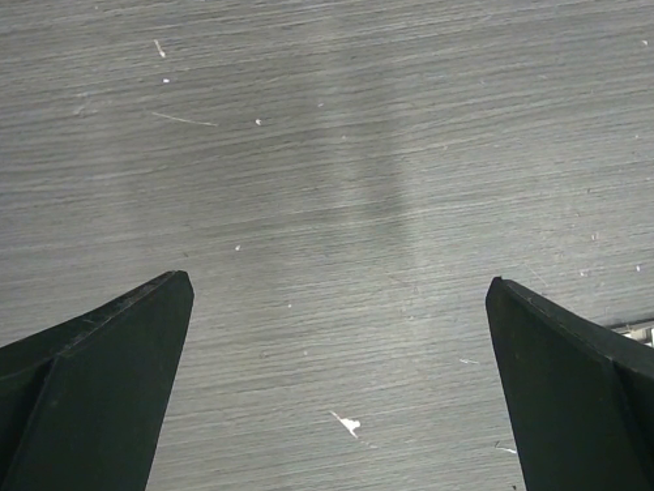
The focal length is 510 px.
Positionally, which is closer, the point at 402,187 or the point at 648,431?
the point at 648,431

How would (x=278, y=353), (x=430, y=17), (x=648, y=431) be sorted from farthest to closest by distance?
(x=278, y=353)
(x=430, y=17)
(x=648, y=431)

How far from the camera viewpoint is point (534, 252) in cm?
29.8

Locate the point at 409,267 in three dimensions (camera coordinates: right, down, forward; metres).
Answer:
(0.048, 0.013, 0.300)

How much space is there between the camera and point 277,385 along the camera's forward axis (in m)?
0.312

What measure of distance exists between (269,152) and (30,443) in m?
0.230

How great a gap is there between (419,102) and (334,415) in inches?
7.60

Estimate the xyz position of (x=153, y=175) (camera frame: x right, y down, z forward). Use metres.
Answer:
(-0.099, -0.040, 0.294)

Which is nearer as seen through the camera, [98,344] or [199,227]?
[98,344]

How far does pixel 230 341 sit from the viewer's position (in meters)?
0.308

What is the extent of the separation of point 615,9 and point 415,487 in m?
0.308

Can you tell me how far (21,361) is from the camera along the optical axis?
8.4 cm

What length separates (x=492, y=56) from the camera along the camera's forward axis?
0.281 meters

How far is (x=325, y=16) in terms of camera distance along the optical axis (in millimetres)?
279

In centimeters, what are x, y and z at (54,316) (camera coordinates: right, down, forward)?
(-16.1, 4.2, 30.7)

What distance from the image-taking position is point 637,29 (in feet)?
0.910

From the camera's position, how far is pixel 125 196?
0.296m

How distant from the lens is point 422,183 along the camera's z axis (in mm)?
293

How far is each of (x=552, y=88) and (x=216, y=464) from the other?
0.301 m

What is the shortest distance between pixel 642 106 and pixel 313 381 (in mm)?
252

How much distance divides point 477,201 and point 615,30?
0.124m

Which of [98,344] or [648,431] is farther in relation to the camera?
[98,344]

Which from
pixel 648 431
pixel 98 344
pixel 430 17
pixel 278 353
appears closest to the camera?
pixel 648 431
